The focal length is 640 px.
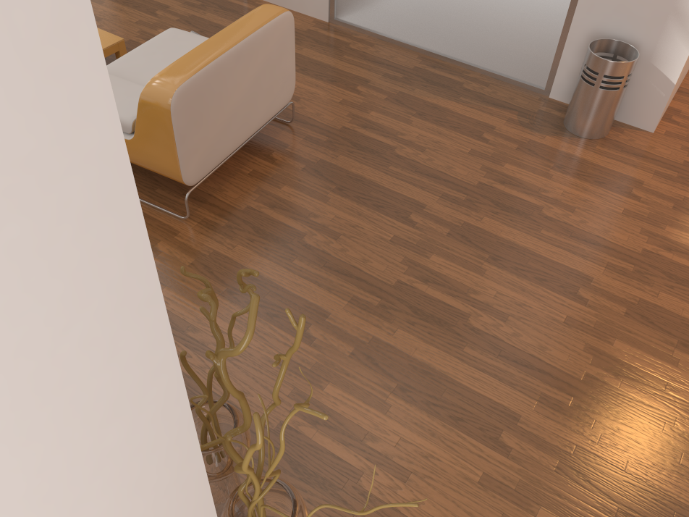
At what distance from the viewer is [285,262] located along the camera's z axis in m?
2.71

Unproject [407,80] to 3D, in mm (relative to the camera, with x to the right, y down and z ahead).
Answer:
(371, -1057, 3799)

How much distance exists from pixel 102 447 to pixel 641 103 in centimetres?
347

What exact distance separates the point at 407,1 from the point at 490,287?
2093mm

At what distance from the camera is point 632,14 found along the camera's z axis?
10.5 feet

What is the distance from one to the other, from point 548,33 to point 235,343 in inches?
96.4

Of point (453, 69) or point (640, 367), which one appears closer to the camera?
point (640, 367)

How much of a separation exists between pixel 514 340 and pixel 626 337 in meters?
0.44

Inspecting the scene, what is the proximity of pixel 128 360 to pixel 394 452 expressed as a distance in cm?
159

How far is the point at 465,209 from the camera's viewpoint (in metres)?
3.00

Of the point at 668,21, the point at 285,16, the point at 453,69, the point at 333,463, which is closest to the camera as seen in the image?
the point at 333,463

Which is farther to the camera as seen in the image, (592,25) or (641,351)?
(592,25)

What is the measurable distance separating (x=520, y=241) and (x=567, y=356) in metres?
0.63

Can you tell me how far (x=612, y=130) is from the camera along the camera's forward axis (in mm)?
3506

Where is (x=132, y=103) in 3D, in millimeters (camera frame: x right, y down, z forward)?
(-908, -660, 2738)

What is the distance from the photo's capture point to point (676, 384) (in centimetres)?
235

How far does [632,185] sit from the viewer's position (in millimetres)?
3177

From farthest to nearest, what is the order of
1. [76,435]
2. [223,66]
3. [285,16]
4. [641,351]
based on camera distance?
[285,16]
[223,66]
[641,351]
[76,435]

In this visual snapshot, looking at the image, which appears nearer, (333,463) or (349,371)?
(333,463)

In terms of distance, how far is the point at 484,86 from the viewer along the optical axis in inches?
149

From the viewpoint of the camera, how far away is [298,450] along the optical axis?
212 centimetres

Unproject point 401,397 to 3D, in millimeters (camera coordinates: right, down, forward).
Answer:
(201, 490, 2273)

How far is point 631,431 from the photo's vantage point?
2214mm
